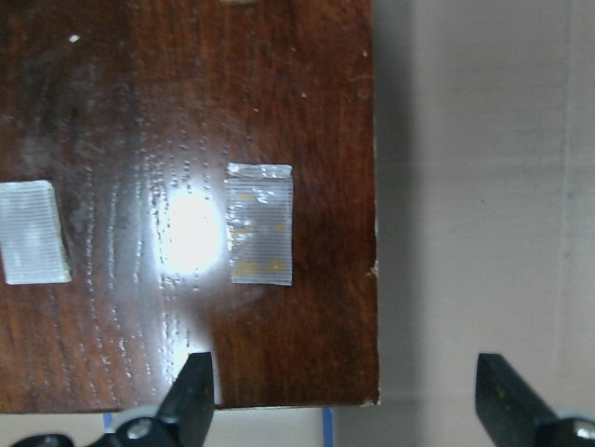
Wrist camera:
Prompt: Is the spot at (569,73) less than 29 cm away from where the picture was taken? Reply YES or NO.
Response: NO

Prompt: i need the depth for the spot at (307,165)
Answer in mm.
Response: I'd estimate 214 mm.

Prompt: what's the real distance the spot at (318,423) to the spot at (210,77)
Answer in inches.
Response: Approximately 15.4 in.

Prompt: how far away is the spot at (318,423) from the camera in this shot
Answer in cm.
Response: About 47.0 cm.

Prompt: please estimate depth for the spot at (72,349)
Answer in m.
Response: Close to 0.234 m.

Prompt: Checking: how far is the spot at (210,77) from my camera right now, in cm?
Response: 20.9 cm, roughly.

